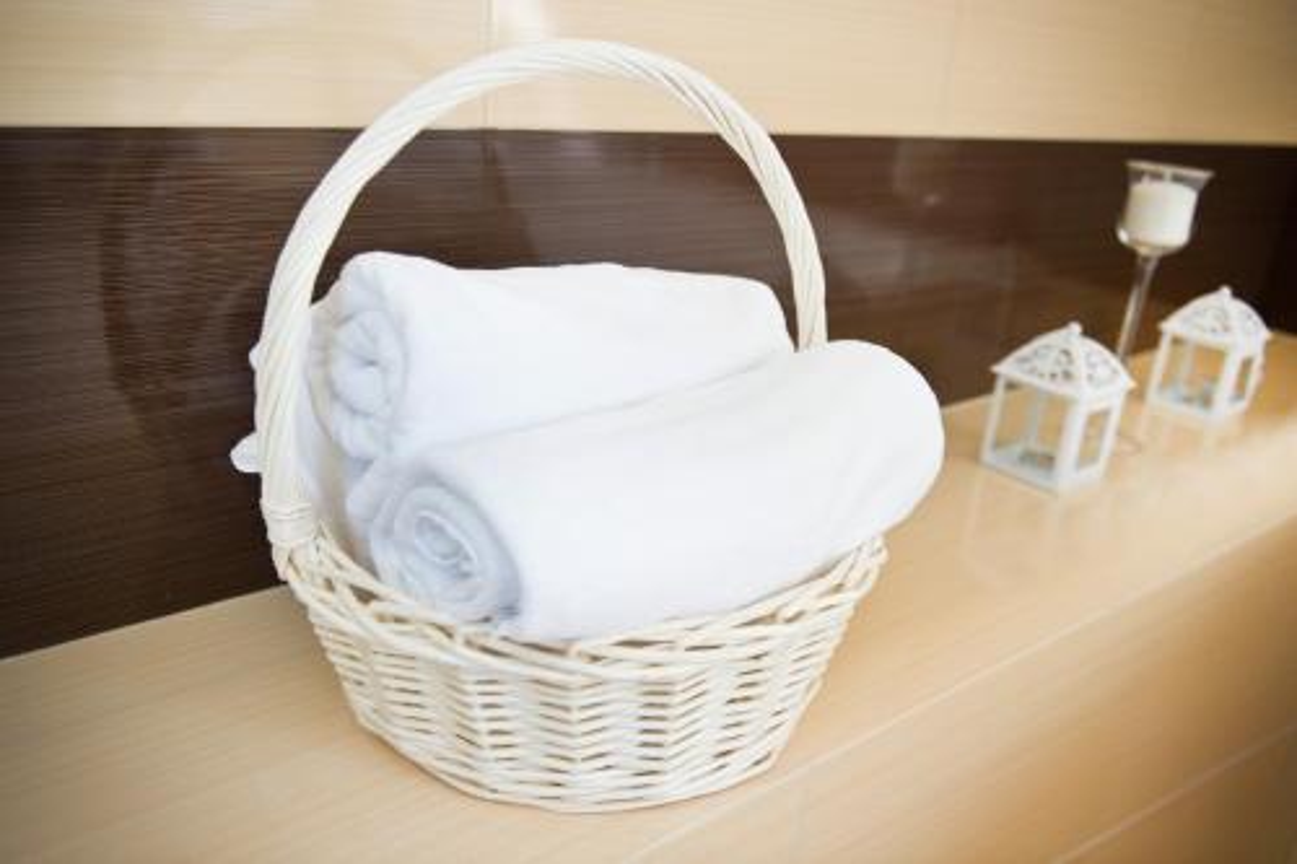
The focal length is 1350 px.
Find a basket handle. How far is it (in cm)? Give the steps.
Position in the image: (400, 133)
Endpoints: (265, 341), (727, 97)
Apparent span = sqrt((727 - 265)^2 + (341 - 97)^2) = 522 px
Actual span: about 26.2 cm
Distance = focal length * actual span / apparent span = 1350 * 26.2 / 522 = 67.8 cm
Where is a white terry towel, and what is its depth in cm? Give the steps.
Position in the image: (660, 499)
Endpoints: (374, 561), (940, 432)
Apparent span = sqrt((940 - 374)^2 + (561 - 432)^2) = 581 px
Actual span: about 28.9 cm
Distance = focal length * actual span / apparent span = 1350 * 28.9 / 581 = 67.2 cm
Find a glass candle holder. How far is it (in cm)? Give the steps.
Position in the image: (1155, 229)
Endpoints: (1121, 359), (1171, 167)
Apparent span = sqrt((1171 - 1121)^2 + (359 - 167)^2) = 198 px
Actual span: about 17.6 cm
Distance = focal length * actual span / apparent span = 1350 * 17.6 / 198 = 120.0 cm
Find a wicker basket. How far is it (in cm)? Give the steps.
Position in the image: (579, 686)
Endpoints: (439, 79), (610, 805)
Apparent span = sqrt((610 - 439)^2 + (805 - 79)^2) = 746 px
Actual span: about 38.1 cm
Distance = focal length * actual span / apparent span = 1350 * 38.1 / 746 = 68.9 cm
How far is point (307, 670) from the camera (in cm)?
82.5
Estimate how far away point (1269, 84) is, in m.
1.502
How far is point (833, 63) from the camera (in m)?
1.057
